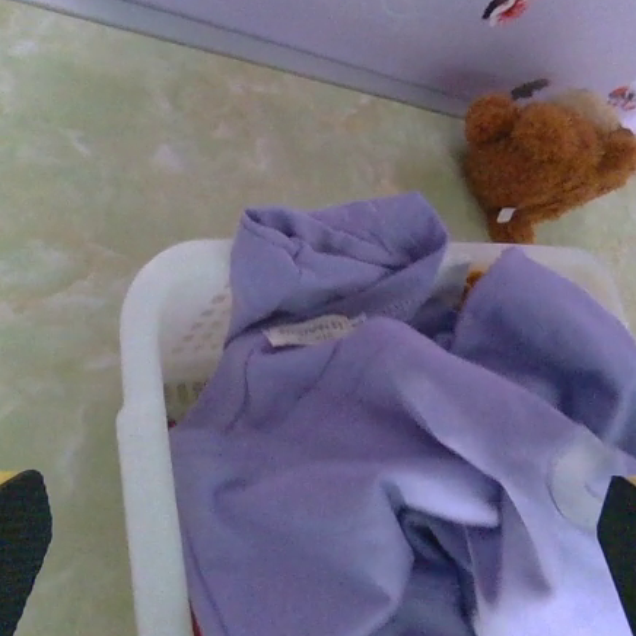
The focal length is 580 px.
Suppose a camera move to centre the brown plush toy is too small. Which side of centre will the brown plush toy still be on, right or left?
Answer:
right
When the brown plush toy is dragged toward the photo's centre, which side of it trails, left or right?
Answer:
right
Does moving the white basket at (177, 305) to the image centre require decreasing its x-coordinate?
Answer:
no
